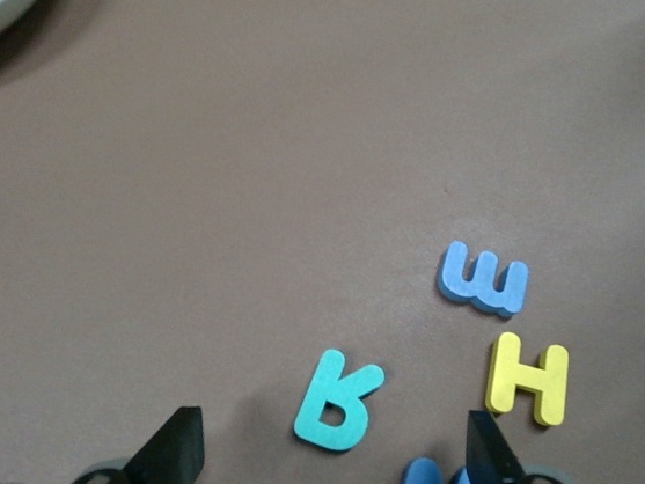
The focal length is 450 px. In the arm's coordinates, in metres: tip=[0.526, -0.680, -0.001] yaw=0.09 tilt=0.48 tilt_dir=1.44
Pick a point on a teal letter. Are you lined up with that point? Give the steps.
Teal letter: pixel (328, 388)
Where the gripper would land: (335, 432)
Error right in the picture ≈ -0.003 m
Error up in the picture ≈ 0.015 m
Picture right, in the arm's axes = (cos(yaw), sin(yaw)) = (cos(0.09), sin(0.09)) = (0.996, 0.090)
Picture up, in the arm's axes = (-sin(yaw), cos(yaw)) = (-0.090, 0.996)
Move = error right · picture right + error up · picture up = -0.003 · (0.996, 0.090) + 0.015 · (-0.090, 0.996) = (-0.004, 0.015) m
New position = tip + move = (0.526, -0.680) + (-0.004, 0.015) = (0.522, -0.665) m
Length of the move = √((-0.004)² + 0.015²) = 0.016 m
Lined up (within 0.02 m)? 0.016 < 0.02, so yes
